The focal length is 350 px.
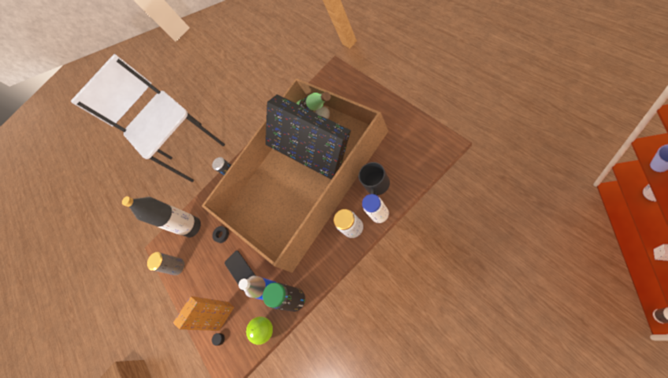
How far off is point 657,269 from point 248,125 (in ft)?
8.471

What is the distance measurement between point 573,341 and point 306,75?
240.2 cm

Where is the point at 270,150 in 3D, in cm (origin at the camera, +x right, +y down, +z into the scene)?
(-25.5, -15.7, 141.1)

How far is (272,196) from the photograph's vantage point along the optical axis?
4.347 feet

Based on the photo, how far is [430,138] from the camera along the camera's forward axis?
46.76 inches

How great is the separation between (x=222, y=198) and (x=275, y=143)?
29.9 cm

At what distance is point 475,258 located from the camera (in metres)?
1.865

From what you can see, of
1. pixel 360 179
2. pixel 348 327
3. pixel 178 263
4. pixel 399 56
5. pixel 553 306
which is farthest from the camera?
pixel 399 56

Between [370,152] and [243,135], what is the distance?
1.824 m

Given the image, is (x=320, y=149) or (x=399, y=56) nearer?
(x=320, y=149)

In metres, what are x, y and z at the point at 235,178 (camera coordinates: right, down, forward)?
(-0.376, -0.040, 1.331)

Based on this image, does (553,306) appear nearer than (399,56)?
Yes

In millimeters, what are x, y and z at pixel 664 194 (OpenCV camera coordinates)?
(1211, 22, 1283)

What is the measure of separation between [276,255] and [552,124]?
5.693ft

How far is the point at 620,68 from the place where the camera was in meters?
1.970

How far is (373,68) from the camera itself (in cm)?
259.3

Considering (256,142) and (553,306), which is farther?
(553,306)

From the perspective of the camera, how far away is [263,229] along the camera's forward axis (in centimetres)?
128.4

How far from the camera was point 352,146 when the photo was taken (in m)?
1.284

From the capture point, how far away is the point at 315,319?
2046mm

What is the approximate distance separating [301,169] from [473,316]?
1183 mm

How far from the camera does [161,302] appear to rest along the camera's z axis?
247.9 cm

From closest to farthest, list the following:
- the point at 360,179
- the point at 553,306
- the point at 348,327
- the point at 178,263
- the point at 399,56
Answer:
1. the point at 360,179
2. the point at 178,263
3. the point at 553,306
4. the point at 348,327
5. the point at 399,56
